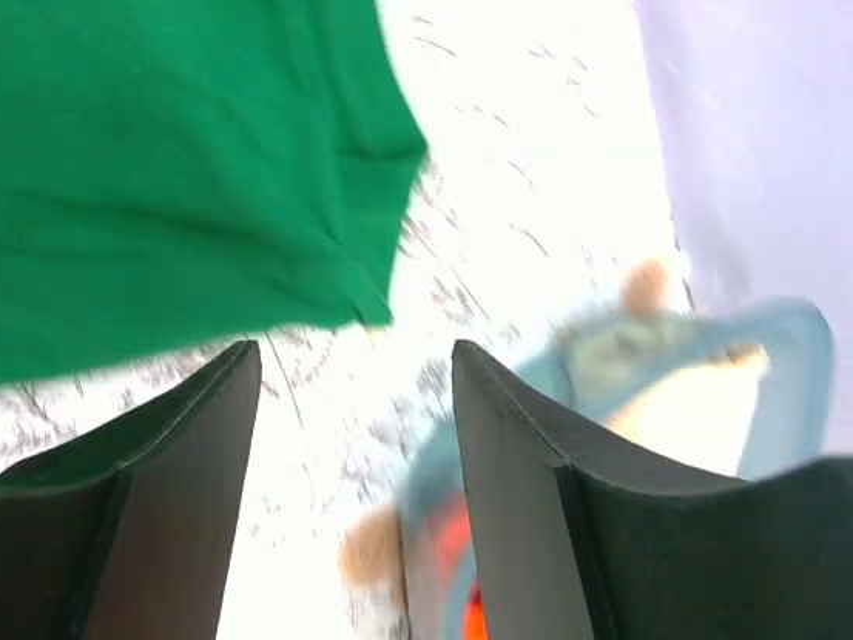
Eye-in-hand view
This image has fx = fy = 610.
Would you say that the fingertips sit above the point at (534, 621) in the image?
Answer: yes
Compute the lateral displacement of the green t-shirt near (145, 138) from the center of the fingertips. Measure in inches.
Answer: left: 2.6 inches
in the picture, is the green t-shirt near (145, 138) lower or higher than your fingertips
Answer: higher
